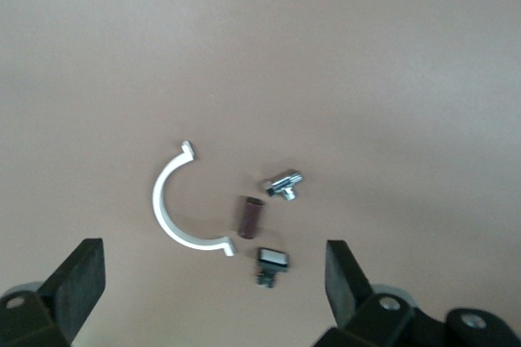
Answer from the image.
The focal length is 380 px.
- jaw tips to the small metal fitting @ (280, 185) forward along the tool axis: 0.434 m
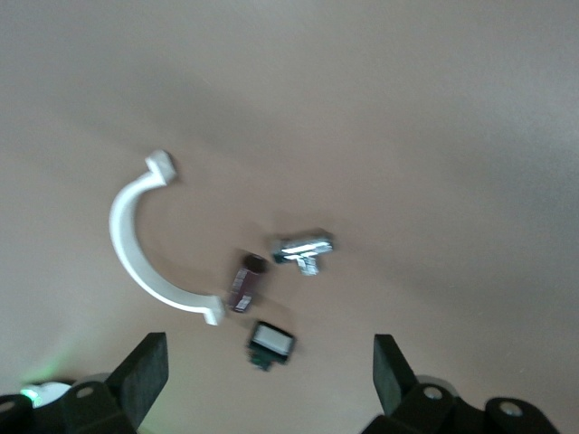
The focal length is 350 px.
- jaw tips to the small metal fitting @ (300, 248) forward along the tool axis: 0.183 m
